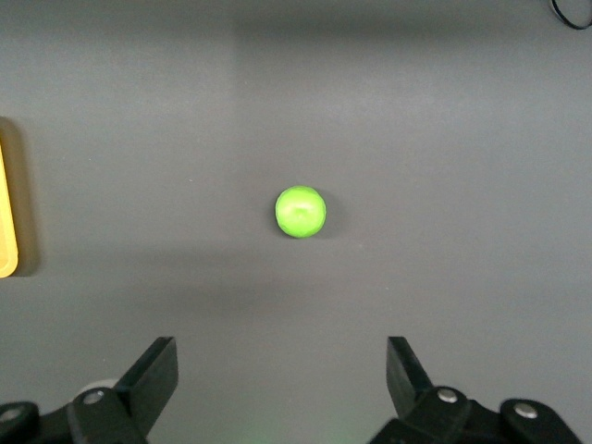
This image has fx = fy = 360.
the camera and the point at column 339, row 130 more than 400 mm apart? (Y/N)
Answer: Y
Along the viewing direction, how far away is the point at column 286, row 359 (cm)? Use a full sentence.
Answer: The estimated depth of the point at column 286, row 359 from the camera is 63.3 cm.
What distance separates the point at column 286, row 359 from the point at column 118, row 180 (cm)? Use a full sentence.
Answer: In the real scene, the point at column 286, row 359 and the point at column 118, row 180 are separated by 41.5 cm, point to point.
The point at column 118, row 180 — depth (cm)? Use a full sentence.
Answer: Measured from the camera, the point at column 118, row 180 is 57.8 cm away.
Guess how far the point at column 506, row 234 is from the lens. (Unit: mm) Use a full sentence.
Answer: The camera is separated from the point at column 506, row 234 by 577 mm.
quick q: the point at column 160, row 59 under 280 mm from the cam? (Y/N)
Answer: N
